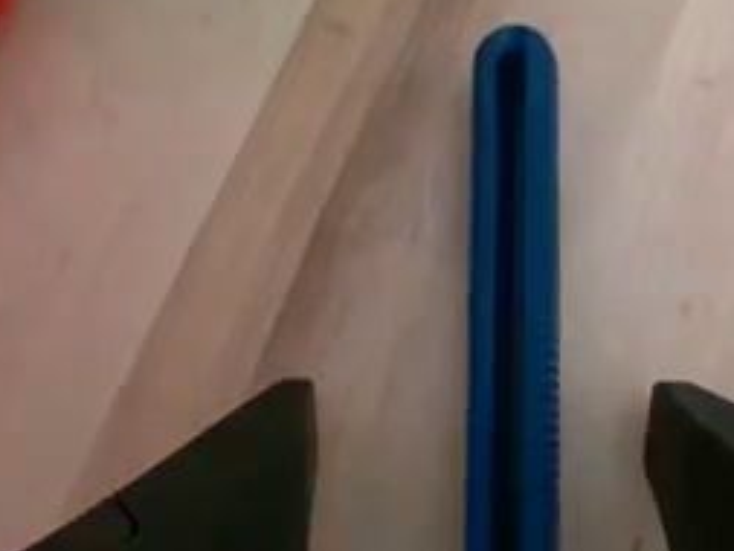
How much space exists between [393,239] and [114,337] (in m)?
0.04

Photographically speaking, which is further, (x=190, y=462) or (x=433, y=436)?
(x=433, y=436)

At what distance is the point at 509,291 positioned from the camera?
111mm

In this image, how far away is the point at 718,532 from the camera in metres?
0.09

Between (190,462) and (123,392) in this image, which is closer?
(190,462)

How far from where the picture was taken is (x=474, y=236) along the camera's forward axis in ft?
0.37

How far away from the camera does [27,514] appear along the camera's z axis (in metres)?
0.11

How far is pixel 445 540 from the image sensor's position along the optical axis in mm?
106

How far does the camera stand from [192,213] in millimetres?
117

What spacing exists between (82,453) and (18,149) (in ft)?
0.13

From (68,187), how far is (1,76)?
0.71 inches

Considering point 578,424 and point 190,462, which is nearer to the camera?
point 190,462

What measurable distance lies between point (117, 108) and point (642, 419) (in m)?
0.07

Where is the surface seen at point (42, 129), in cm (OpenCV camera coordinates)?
(-4.1, -1.9, 12.0)

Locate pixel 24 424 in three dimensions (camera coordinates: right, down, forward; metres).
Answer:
(-0.040, 0.017, 0.112)

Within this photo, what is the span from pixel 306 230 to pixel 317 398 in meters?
0.02

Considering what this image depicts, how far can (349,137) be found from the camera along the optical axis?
0.12 meters

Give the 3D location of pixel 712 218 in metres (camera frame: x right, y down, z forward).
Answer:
(0.042, -0.007, 0.113)

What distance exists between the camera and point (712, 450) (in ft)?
0.28

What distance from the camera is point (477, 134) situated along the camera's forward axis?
0.12 m

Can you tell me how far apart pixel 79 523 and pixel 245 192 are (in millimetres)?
53
